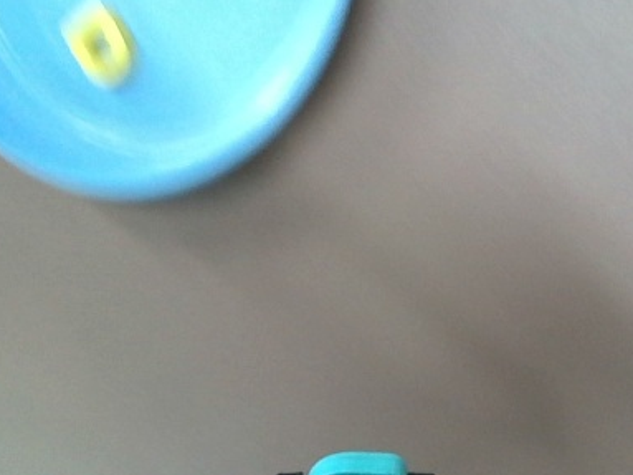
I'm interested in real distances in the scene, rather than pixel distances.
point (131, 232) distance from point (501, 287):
15.8 cm.
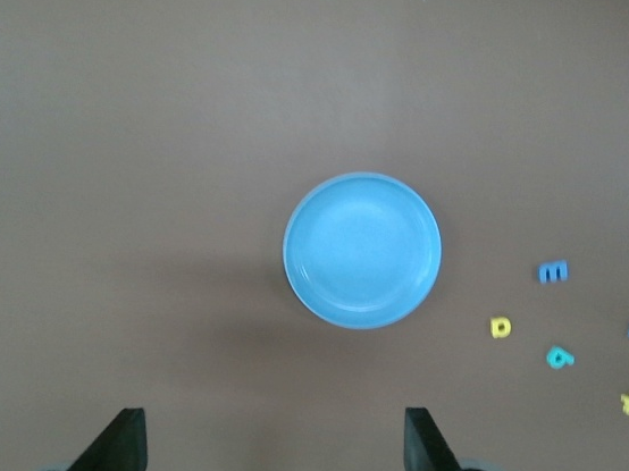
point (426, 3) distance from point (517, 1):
10.9 cm.
